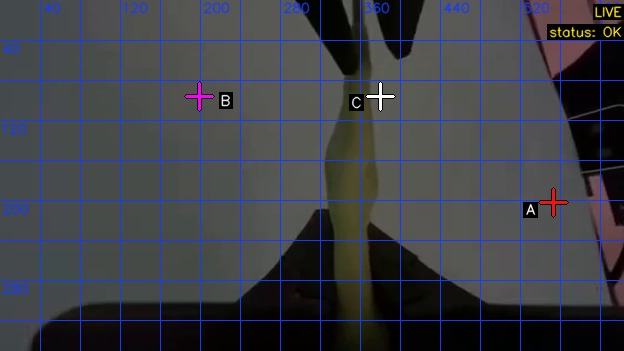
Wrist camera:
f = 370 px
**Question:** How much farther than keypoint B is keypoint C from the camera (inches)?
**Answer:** 1.6 inches

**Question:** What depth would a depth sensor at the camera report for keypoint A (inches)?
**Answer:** 10.7 inches

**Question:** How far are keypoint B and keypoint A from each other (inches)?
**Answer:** 10.1 inches

